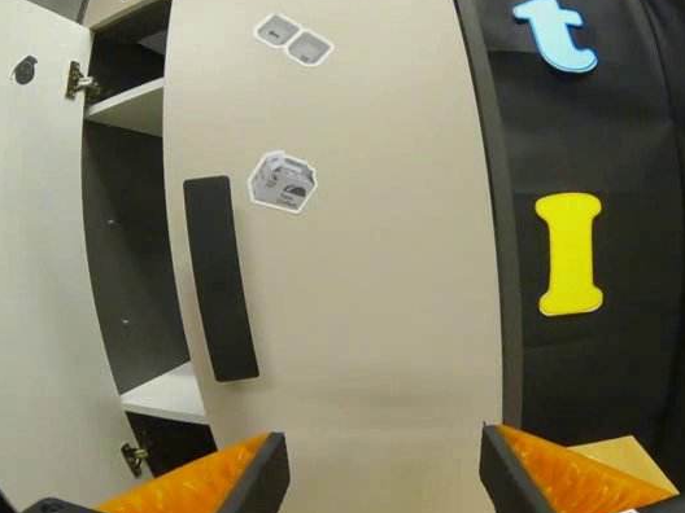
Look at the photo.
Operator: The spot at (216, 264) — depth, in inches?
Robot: About 11.9 inches
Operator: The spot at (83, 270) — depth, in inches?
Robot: About 17.8 inches
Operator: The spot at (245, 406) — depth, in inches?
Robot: About 13.4 inches
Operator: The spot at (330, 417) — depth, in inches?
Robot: About 13.5 inches
